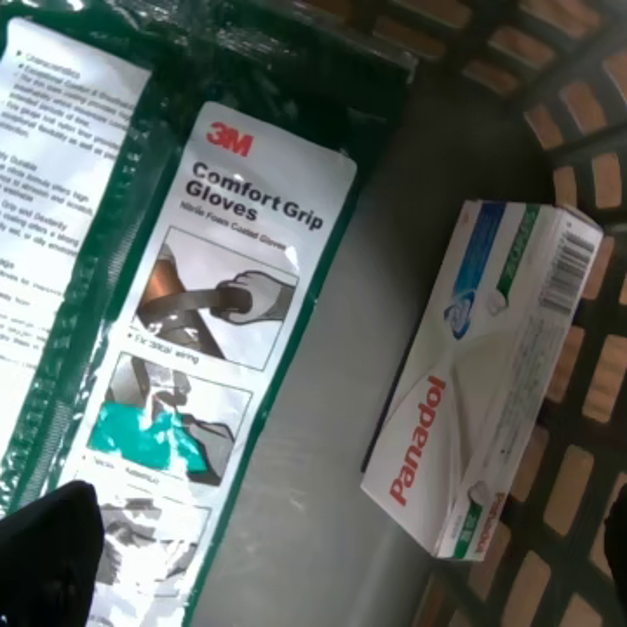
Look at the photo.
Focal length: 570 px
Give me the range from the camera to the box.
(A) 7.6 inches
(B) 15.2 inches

A

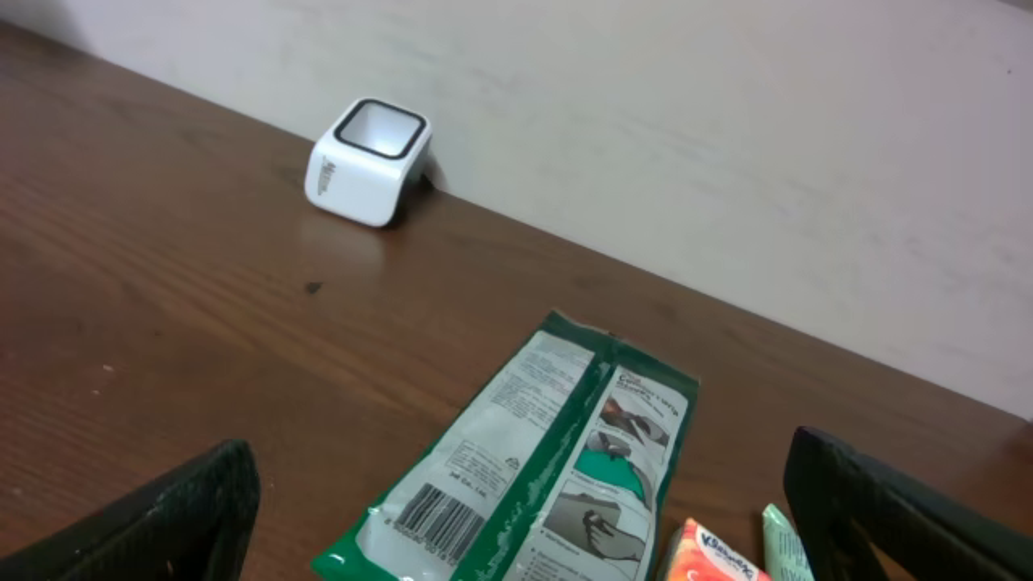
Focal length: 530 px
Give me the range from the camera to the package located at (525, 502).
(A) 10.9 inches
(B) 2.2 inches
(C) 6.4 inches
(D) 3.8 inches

A

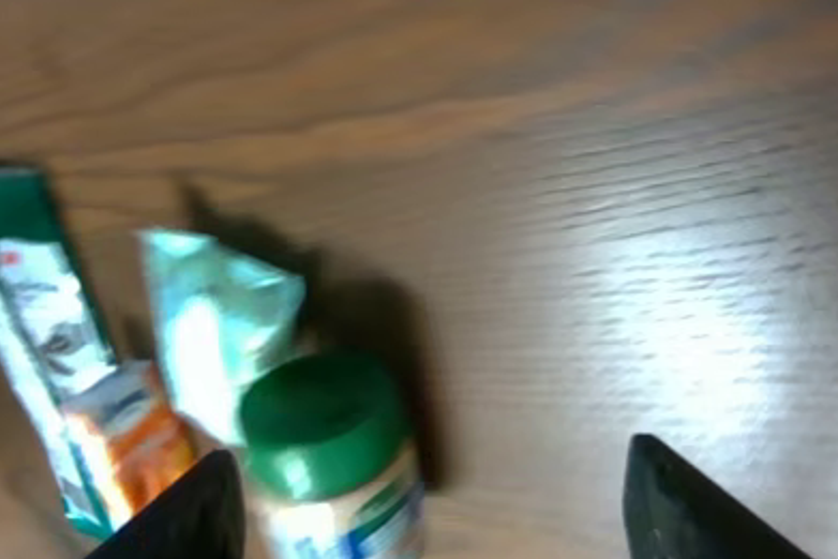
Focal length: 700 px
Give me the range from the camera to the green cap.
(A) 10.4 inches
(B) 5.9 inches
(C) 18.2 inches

A

